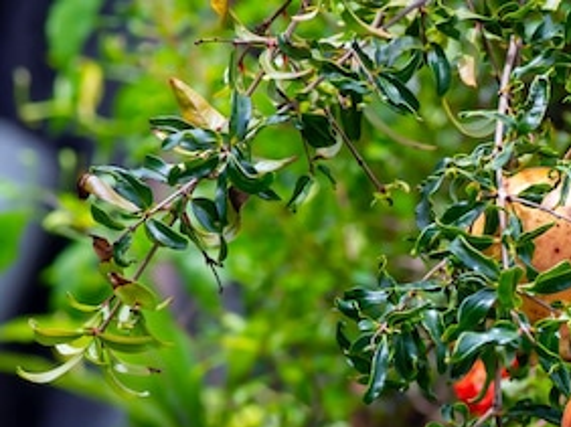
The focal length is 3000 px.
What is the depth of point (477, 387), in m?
1.632
